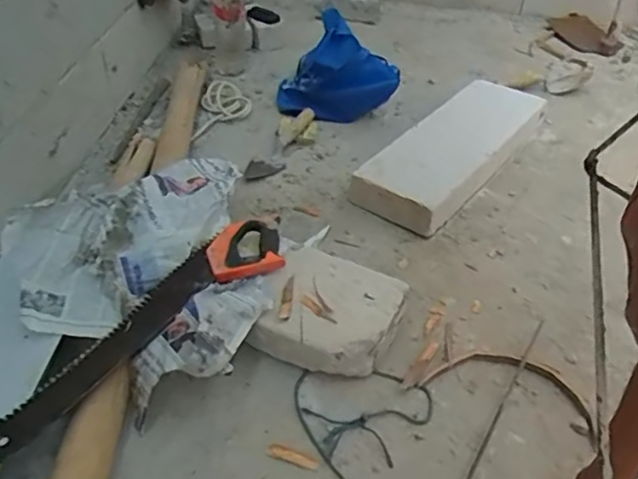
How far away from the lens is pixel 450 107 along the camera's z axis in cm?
150.5

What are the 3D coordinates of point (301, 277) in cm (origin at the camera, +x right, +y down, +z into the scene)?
(-2.9, 6.5, 102.4)

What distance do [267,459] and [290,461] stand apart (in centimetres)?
3.2

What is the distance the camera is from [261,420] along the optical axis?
0.908 meters

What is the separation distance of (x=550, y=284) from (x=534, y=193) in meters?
0.309

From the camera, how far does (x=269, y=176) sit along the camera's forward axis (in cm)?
138.7

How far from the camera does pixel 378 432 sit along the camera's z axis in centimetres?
89.9

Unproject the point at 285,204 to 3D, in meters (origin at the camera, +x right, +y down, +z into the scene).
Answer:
(-0.073, -0.078, 1.317)

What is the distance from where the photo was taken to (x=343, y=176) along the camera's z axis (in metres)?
1.408

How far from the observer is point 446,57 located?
2.206 m

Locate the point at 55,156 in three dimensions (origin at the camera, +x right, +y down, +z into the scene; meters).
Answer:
(-0.549, -0.173, 1.247)

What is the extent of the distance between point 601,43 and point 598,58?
6.9 cm

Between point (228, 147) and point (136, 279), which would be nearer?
point (136, 279)

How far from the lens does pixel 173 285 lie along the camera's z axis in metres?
0.985

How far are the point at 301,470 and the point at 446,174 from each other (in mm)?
712

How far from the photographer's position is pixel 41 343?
2.954ft

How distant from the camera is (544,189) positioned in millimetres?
1408

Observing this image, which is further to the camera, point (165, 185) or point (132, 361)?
point (165, 185)

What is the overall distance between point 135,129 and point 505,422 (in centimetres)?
107.7

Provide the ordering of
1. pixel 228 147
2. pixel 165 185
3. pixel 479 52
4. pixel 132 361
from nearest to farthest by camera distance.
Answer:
pixel 132 361 → pixel 165 185 → pixel 228 147 → pixel 479 52

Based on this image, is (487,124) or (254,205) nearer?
(254,205)

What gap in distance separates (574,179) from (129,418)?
1.148 m

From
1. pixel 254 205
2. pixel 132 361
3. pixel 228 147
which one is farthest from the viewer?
pixel 228 147
